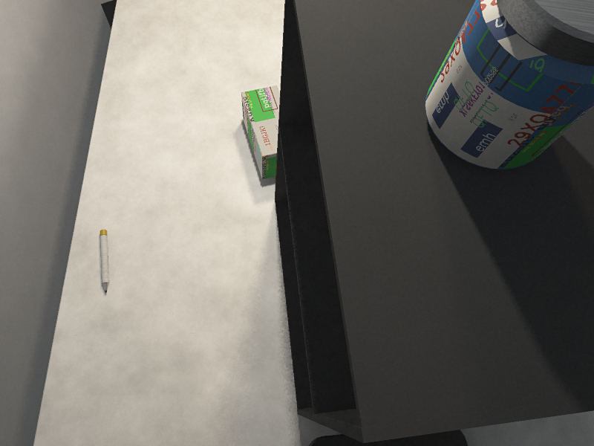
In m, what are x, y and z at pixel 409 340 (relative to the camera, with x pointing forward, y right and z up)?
(0.214, 0.057, -0.059)

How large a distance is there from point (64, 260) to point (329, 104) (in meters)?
0.789

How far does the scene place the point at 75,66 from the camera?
0.909 meters

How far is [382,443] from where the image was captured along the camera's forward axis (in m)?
0.565

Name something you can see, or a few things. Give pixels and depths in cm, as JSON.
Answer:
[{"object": "box", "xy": [263, 126], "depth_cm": 66.7}, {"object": "pen", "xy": [104, 259], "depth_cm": 63.3}]

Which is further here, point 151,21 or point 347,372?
point 151,21

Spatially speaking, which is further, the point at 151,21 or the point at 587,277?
the point at 151,21

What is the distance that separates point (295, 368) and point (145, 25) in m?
0.694

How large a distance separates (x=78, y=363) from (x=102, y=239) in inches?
7.04

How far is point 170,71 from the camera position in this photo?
30.98 inches

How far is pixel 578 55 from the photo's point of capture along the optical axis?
0.568 feet

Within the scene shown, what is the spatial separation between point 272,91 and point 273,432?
0.513 meters

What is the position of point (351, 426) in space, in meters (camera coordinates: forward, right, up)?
(0.219, 0.028, -0.105)

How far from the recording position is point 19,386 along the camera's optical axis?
27.78 inches

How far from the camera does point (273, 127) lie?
66.8 centimetres

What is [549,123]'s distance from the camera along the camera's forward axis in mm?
208

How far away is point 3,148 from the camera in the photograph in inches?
25.96

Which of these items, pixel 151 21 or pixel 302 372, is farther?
pixel 151 21
